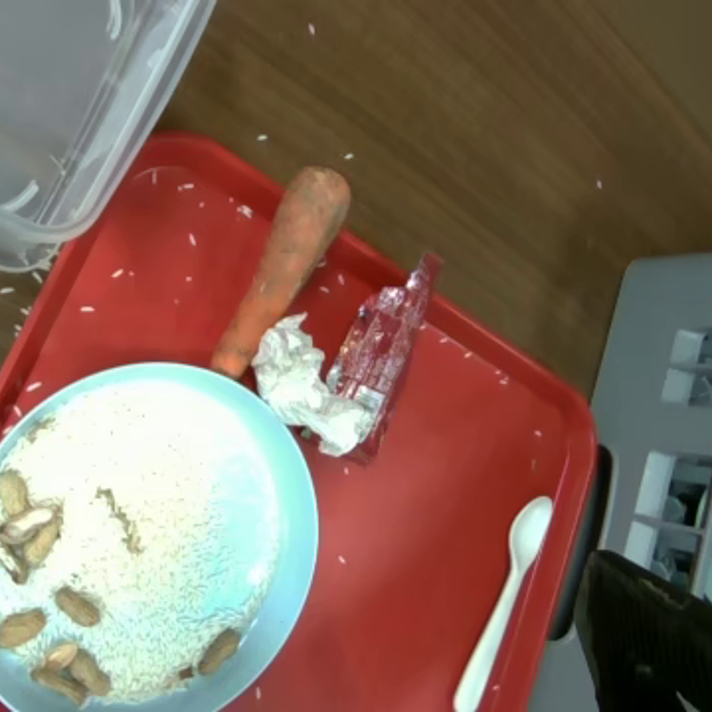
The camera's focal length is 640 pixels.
Looking down the gripper's axis, how far ahead of the tips is the red tray at (489, 445), in millimeters? Roughly is fine. Number only.
306

On which side, left or right, of the fingers is the red tray at (489, 445)?
right

